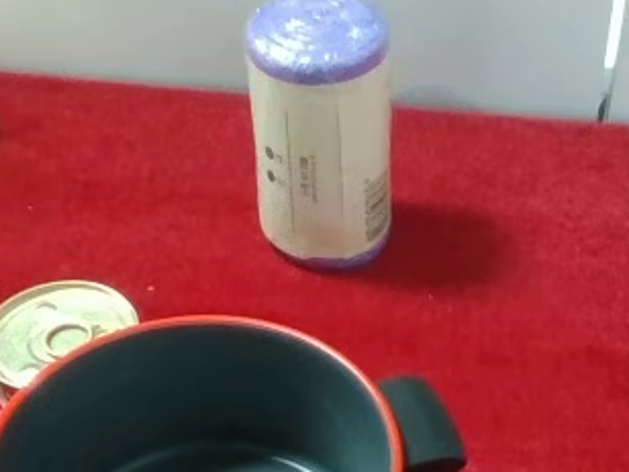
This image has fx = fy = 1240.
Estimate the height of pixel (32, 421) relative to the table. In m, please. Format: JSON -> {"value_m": 0.058}
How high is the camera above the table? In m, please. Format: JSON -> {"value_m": 0.383}
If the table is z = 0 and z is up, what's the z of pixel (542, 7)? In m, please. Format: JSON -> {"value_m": 0.057}
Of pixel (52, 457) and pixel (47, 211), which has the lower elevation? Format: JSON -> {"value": "pixel (47, 211)"}
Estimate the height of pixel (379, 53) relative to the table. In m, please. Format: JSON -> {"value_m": 0.107}
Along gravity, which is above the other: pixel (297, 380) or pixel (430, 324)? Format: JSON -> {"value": "pixel (297, 380)"}
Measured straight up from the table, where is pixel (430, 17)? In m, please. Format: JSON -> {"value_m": 0.047}
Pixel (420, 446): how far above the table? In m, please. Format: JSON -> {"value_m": 0.063}
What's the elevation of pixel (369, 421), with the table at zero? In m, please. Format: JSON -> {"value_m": 0.060}
